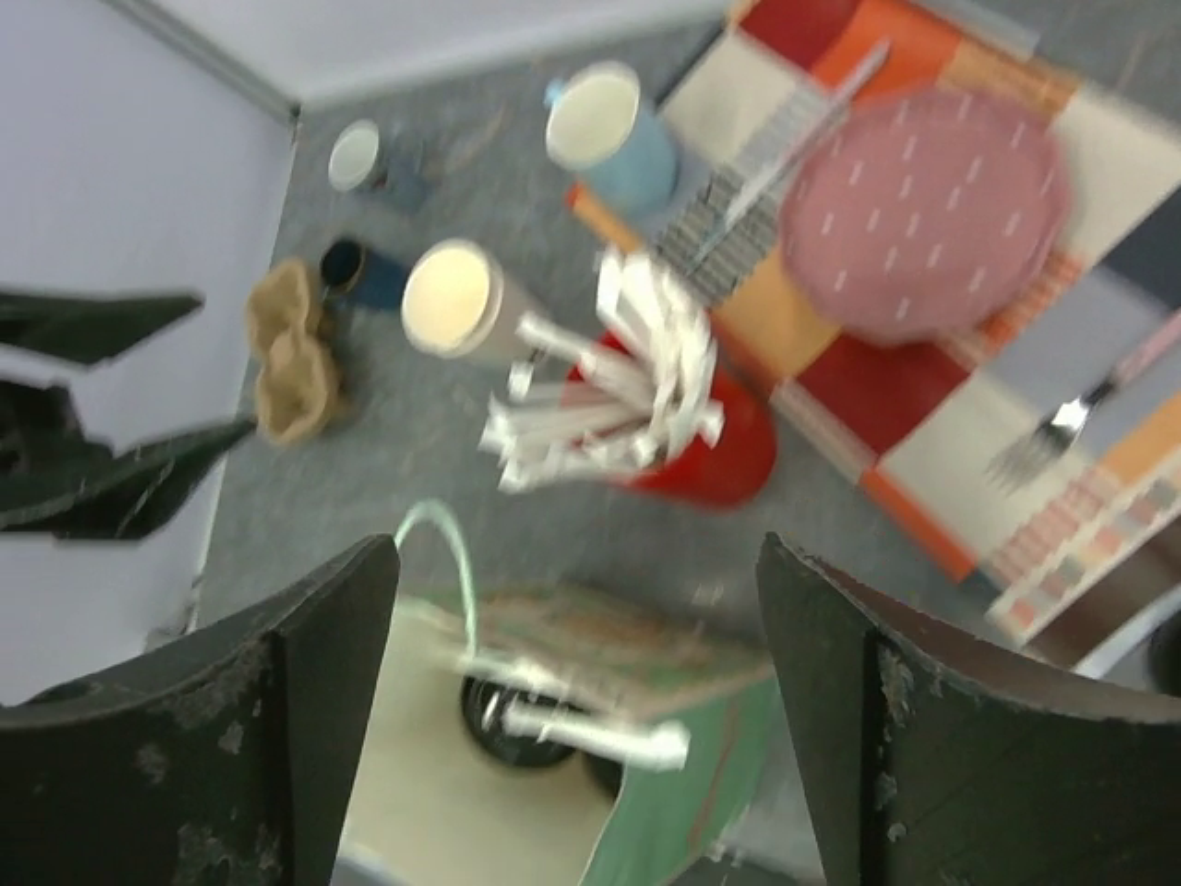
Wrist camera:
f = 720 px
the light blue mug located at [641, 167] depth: 59 centimeters
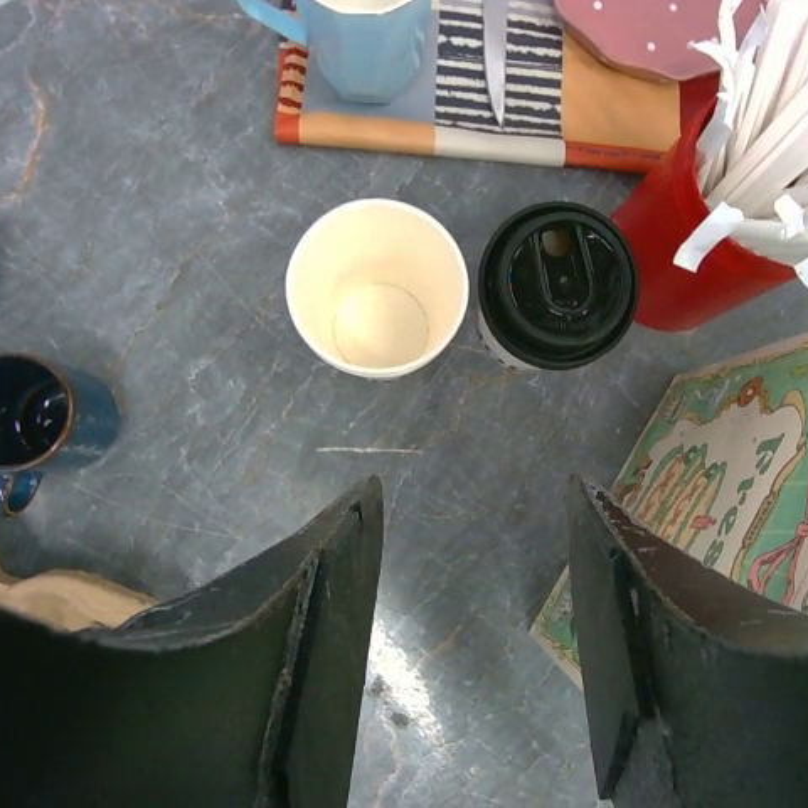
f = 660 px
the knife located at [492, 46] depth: 48 centimeters
